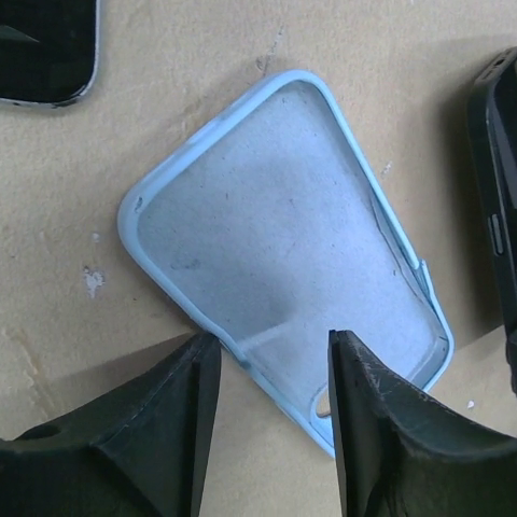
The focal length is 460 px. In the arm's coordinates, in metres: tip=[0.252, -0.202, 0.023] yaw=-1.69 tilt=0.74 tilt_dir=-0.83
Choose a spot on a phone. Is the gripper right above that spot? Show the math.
Phone: pixel (9, 51)
Spot straight below the gripper: (257, 326)
Error right in the image: about -0.061 m
Error up in the image: about 0.081 m
Image right, in the arm's axes = (cos(yaw), sin(yaw)) = (cos(-1.69), sin(-1.69)) = (-0.119, -0.993)
Image up, in the arm's axes = (-sin(yaw), cos(yaw)) = (0.993, -0.119)
Move = error right * image right + error up * image up = -0.061 * (-0.119, -0.993) + 0.081 * (0.993, -0.119) = (0.088, 0.051) m
New position = tip + move = (0.252, -0.202) + (0.088, 0.051) = (0.340, -0.151) m
Length of the move = sqrt(0.088^2 + 0.051^2) = 0.102 m
Lined up (within 0.02 m)? 0.102 >= 0.02, so no
